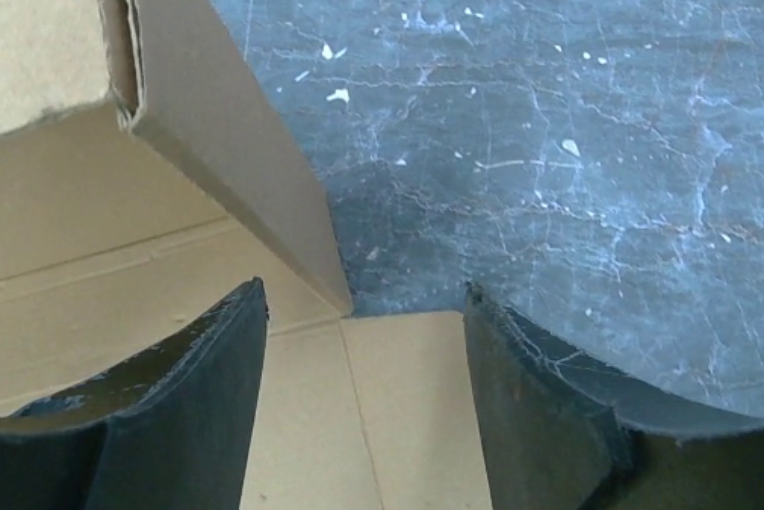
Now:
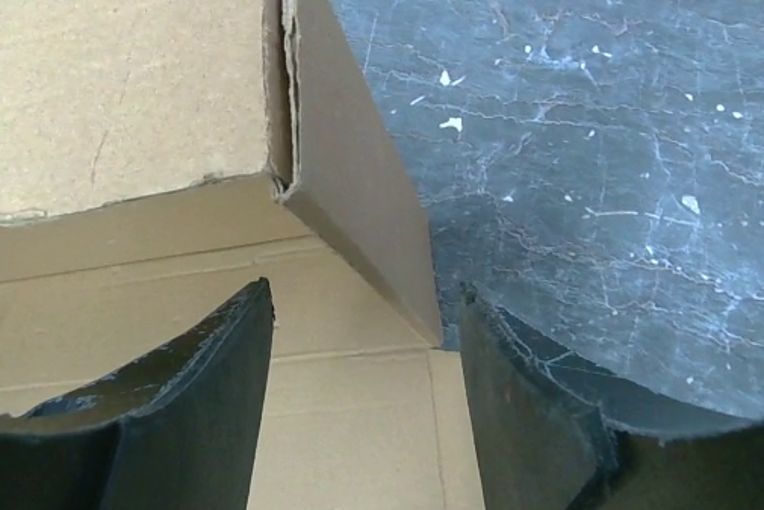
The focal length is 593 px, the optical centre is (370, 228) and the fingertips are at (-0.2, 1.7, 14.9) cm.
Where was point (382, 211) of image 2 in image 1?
[266, 166]
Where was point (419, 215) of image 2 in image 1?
[314, 185]
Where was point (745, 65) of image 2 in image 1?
[603, 15]
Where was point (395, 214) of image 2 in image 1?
[284, 174]
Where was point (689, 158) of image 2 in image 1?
[564, 104]
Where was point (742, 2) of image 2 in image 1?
out of view
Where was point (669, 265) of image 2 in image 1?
[558, 207]
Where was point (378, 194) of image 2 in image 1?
[261, 149]
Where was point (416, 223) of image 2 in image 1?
[311, 191]
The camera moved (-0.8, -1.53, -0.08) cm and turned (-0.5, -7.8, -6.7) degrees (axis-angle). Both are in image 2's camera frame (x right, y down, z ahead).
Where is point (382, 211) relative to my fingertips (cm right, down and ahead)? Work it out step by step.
In image 1: (266, 166)
Lens distortion: small
Corrected for the turn = (266, 166) rotated by (0.5, 7.8, 6.7) degrees = (356, 155)
Disparity in y = 155 − 211 = -56 px
Pixels from centre = 155 − 228 = -73 px
Depth = (focal length × move down − pixels from centre × move ahead) ÷ disparity = (593 × (-1.53) − (-73) × (-0.08)) ÷ (-56) = (-907.29 − 5.84) ÷ (-56) = -913.13 ÷ (-56) = 16.3 cm
Right of the camera = (x − centre x) × depth ÷ focal length = (382 − 370) × 16.3 ÷ 593 = 0.3 cm
Down from the camera = (y − centre y) × depth ÷ focal length = (211 − 228) × 16.3 ÷ 593 = -0.5 cm
From the fingertips = (right, down, depth) − fingertips = (0.3, -0.5, 16.3) − (-0.2, 1.7, 14.9) = (0.5, -2.2, 1.4) cm
Would the fingertips close on that exact spot? no
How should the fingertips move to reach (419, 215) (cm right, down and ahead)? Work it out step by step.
In image 1: (314, 185)
Lens distortion: small
Corrected for the turn = (314, 185) rotated by (0.5, 7.8, 6.7) degrees = (400, 178)
Disparity in y = 178 − 215 = -37 px
Pixels from centre = 178 − 228 = -50 px
Depth = (focal length × move down − pixels from centre × move ahead) ÷ disparity = (593 × (-1.53) − (-50) × (-0.08)) ÷ (-37) = (-907.29 − 4) ÷ (-37) = -911.29 ÷ (-37) = 24.6 cm
Right of the camera = (x − centre x) × depth ÷ focal length = (419 − 370) × 24.6 ÷ 593 = 2.0 cm
Down from the camera = (y − centre y) × depth ÷ focal length = (215 − 228) × 24.6 ÷ 593 = -0.5 cm
From the fingertips = (right, down, depth) − fingertips = (2.0, -0.5, 24.6) − (-0.2, 1.7, 14.9) = (2.2, -2.2, 9.7) cm
Would the fingertips close on that exact spot? no
